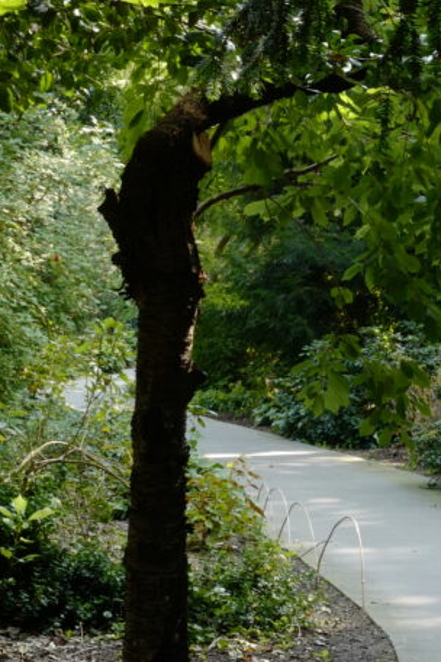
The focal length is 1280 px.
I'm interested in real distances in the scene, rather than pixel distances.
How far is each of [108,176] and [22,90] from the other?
9716mm

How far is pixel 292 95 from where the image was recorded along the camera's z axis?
14.7 feet

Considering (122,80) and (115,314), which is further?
(115,314)

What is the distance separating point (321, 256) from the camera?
1797 centimetres

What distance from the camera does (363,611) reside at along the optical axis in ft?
24.1

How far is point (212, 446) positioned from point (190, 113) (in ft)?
32.2

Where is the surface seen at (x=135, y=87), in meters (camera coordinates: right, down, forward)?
(-0.34, -0.97, 5.06)

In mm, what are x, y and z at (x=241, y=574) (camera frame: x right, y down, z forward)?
(123, 1431, 7614)

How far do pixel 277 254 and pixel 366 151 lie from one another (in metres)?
13.6

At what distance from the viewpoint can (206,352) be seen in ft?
67.1

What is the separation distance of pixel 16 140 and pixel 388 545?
21.5ft

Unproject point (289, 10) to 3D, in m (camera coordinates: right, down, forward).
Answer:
(0.15, -0.70, 2.78)

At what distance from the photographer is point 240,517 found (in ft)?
24.4

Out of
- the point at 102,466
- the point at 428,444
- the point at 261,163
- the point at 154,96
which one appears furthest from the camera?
the point at 428,444

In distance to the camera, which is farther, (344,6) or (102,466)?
(102,466)

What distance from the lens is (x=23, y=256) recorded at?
12.4 m

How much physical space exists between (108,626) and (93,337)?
7.44 feet

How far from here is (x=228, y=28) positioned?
2731mm

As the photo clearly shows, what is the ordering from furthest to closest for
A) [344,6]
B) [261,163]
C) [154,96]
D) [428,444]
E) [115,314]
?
[115,314], [428,444], [261,163], [154,96], [344,6]

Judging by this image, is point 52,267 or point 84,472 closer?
point 84,472

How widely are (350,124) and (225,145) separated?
0.70 meters

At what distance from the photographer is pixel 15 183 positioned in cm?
1321

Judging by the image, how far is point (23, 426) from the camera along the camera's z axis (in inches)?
334
